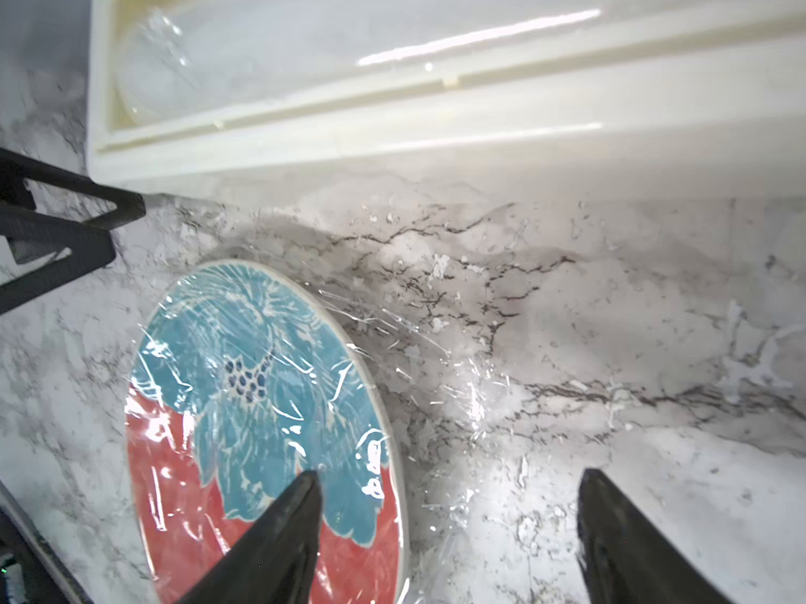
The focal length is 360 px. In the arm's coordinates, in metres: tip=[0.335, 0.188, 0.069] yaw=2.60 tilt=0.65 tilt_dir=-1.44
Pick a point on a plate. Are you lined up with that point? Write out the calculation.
Plate: pixel (256, 392)
Going straight down, the gripper lands at: (506, 421)
Offset right in the image: about -0.130 m
Offset up in the image: about 0.001 m
Image right, in the arm's axes = (cos(yaw), sin(yaw)) = (cos(2.60), sin(2.60)) = (-0.857, 0.516)
Image up, in the arm's axes = (-sin(yaw), cos(yaw)) = (-0.516, -0.857)
Move = offset right * image right + offset up * image up = -0.130 * (-0.857, 0.516) + 0.001 * (-0.516, -0.857) = (0.111, -0.068) m
New position = tip + move = (0.335, 0.188) + (0.111, -0.068) = (0.446, 0.120) m
Distance to move = sqrt(0.111^2 + (-0.068)^2) = 0.130 m
Lined up (within 0.02 m)? 0.130 >= 0.02, so no
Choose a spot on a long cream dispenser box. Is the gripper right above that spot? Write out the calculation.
Long cream dispenser box: pixel (479, 108)
Going straight down, the gripper lands at: (506, 421)
Offset right in the image: about 0.015 m (as if seen from straight overhead; perspective puts the point's pixel left of the landing spot)
Offset up in the image: about 0.087 m
Image right, in the arm's axes = (cos(yaw), sin(yaw)) = (cos(2.60), sin(2.60)) = (-0.857, 0.516)
Image up, in the arm's axes = (-sin(yaw), cos(yaw)) = (-0.516, -0.857)
Move = offset right * image right + offset up * image up = 0.015 * (-0.857, 0.516) + 0.087 * (-0.516, -0.857) = (-0.058, -0.067) m
New position = tip + move = (0.335, 0.188) + (-0.058, -0.067) = (0.277, 0.121) m
Distance to move = sqrt((-0.058)^2 + (-0.067)^2) = 0.089 m
Lined up (within 0.02 m)? 0.089 >= 0.02, so no
